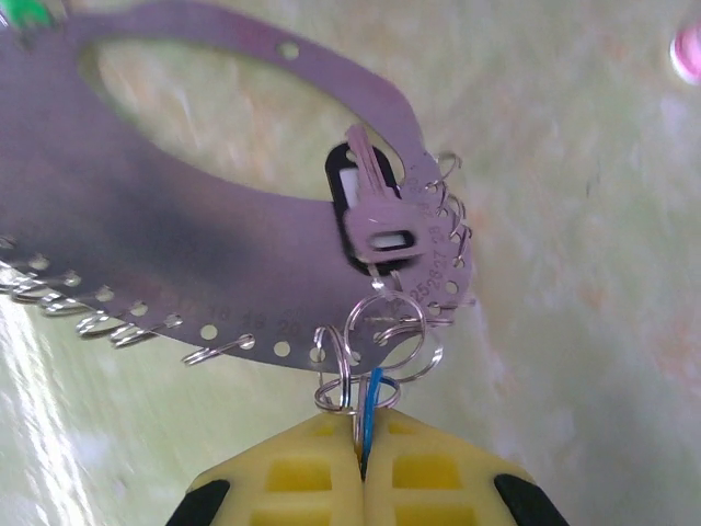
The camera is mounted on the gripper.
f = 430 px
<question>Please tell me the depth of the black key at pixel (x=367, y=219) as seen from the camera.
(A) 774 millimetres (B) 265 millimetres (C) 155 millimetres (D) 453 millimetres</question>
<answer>C</answer>
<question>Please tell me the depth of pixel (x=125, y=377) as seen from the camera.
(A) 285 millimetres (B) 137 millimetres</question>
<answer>B</answer>
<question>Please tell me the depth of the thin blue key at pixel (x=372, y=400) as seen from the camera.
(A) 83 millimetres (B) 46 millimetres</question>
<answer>A</answer>
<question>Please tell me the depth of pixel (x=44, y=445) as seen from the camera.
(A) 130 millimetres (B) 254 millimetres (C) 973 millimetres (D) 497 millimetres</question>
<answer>A</answer>
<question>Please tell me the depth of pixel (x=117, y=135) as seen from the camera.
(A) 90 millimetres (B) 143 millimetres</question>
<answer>B</answer>
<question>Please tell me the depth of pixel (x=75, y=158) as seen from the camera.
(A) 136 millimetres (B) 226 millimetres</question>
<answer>A</answer>
